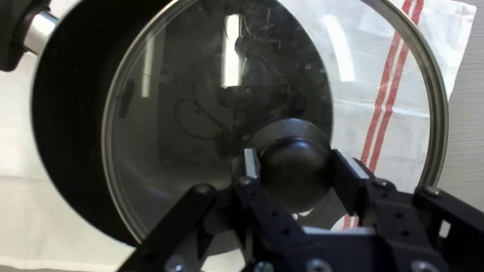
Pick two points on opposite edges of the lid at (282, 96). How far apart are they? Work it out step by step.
Physical size ≈ 23.9 cm
Endpoints: (104, 130), (437, 68)
Size in pixels = √((437 - 104)² + (130 - 68)²) = 339 px
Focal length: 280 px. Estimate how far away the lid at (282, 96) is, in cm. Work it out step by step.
Distance = focal length × physical size / size in pixels = 280 × 23.9 / 339 = 19.7 cm
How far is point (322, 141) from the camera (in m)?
0.16
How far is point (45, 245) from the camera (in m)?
0.36
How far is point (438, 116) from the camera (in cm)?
20.2
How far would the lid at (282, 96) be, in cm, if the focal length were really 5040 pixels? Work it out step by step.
Distance = focal length × physical size / size in pixels = 5040 × 23.9 / 339 = 355.3 cm
